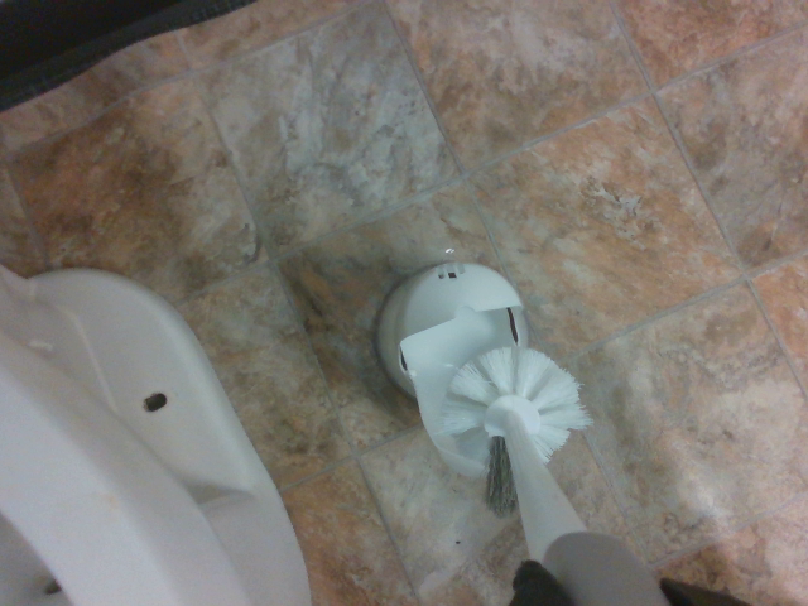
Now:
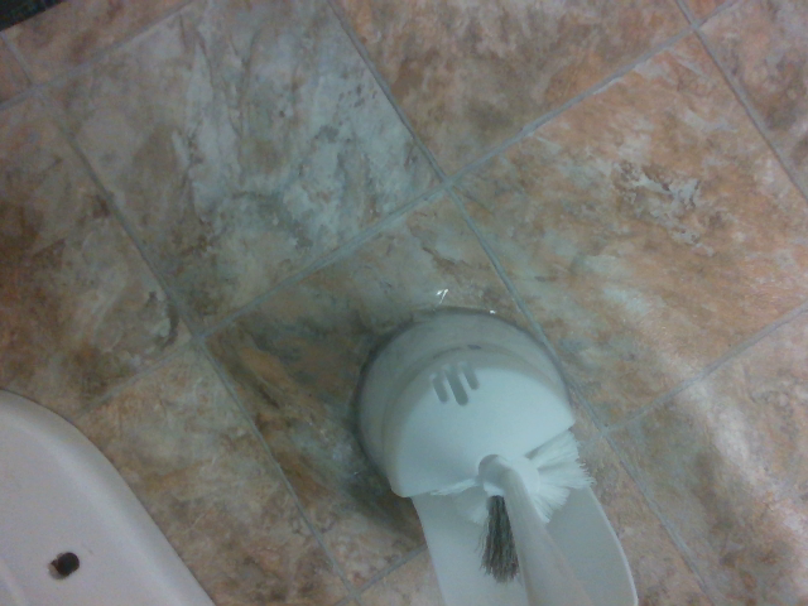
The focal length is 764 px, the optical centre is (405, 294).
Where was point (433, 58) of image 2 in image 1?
[467, 89]
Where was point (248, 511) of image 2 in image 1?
[289, 387]
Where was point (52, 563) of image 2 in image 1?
[146, 400]
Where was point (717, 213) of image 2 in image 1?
[651, 222]
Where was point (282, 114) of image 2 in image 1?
[357, 113]
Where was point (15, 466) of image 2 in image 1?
[135, 325]
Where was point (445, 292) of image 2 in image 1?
[451, 251]
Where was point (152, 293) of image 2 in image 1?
[246, 224]
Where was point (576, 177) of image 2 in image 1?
[555, 183]
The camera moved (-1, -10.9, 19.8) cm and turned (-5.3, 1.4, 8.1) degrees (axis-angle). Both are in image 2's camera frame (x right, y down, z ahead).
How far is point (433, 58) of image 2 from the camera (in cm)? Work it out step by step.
In image 1: (467, 89)
Lens distortion: small
Corrected for the turn = (467, 89) rotated by (5.3, -1.4, -8.1) degrees = (414, 6)
Shift in y = 6 − 58 = -52 px
Pixels from centre = 6 − 294 = -288 px
Depth = (focal length × move down − pixels from centre × move ahead) ÷ shift = (764 × (-10.9) − (-288) × 19.8) ÷ (-52) = (-8327.6 − (-5702.4)) ÷ (-52) = -2625.2 ÷ (-52) = 50.5 cm
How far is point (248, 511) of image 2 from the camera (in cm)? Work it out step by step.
In image 1: (289, 387)
Lens distortion: small
Corrected for the turn = (289, 387) rotated by (5.3, -1.4, -8.1) degrees = (280, 333)
Shift in y = 333 − 511 = -178 px
Pixels from centre = 333 − 294 = 39 px
Depth = (focal length × move down − pixels from centre × move ahead) ÷ shift = (764 × (-10.9) − 39 × 19.8) ÷ (-178) = (-8327.6 − 772.2) ÷ (-178) = -9099.8 ÷ (-178) = 51.1 cm
